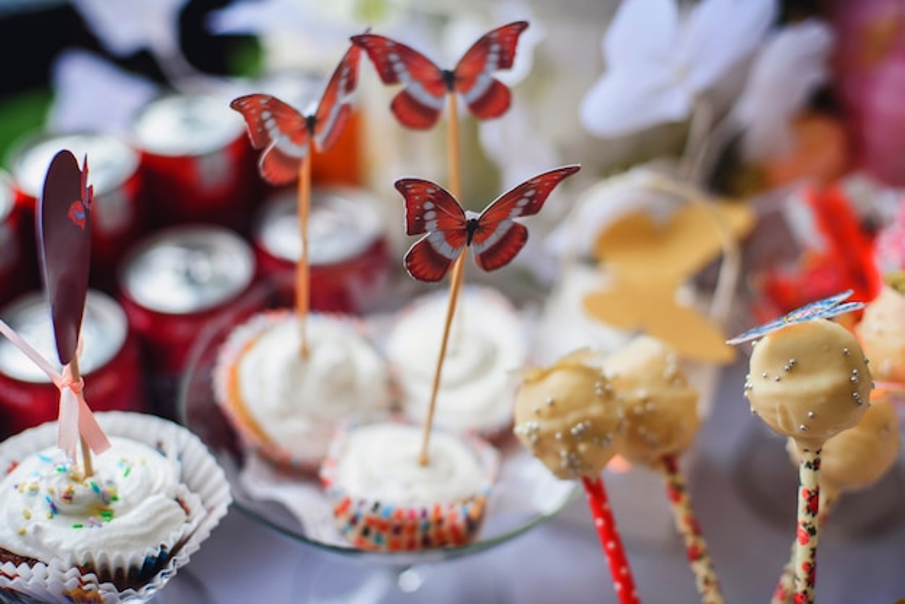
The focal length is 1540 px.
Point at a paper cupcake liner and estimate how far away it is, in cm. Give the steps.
Pixel: (408, 519)
Endpoints: (333, 507), (486, 507)
Apparent size = 486 - 333 = 153 px
Physical size ≈ 5.1 cm
Distance from the camera = focal length · physical size / apparent size = 1540 · 5.1 / 153 = 51.3 cm
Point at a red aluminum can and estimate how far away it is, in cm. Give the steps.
Pixel: (184, 296)
Endpoints: (156, 411), (213, 226)
Apparent size = √((213 - 156)² + (411 - 226)²) = 194 px
Physical size ≈ 7.6 cm
Distance from the camera = focal length · physical size / apparent size = 1540 · 7.6 / 194 = 60.3 cm
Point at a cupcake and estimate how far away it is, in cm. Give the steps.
Pixel: (408, 486)
Endpoints: (321, 481), (489, 492)
Apparent size = √((489 - 321)² + (492 - 481)²) = 168 px
Physical size ≈ 5.7 cm
Distance from the camera = focal length · physical size / apparent size = 1540 · 5.7 / 168 = 52.2 cm
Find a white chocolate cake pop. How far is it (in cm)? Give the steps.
Pixel: (808, 382)
Endpoints: (752, 411), (863, 353)
Apparent size = √((863 - 752)² + (411 - 353)²) = 125 px
Physical size ≈ 3.6 cm
Distance from the camera = focal length · physical size / apparent size = 1540 · 3.6 / 125 = 44.4 cm
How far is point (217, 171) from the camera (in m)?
0.646
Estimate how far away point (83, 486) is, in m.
0.462
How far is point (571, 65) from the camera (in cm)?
62.1
